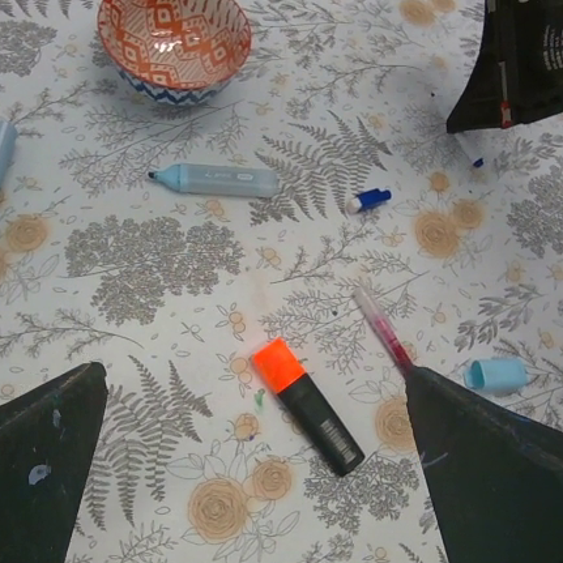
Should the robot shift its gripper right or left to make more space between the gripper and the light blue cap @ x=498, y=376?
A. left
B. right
A.
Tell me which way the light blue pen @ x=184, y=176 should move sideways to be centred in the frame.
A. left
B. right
B.
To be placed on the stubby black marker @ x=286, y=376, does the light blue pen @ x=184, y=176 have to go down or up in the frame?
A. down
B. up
A.
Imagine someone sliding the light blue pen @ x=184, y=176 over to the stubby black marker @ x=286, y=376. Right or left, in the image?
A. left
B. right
B.
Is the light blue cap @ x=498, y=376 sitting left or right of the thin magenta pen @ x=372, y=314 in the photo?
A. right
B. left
A.
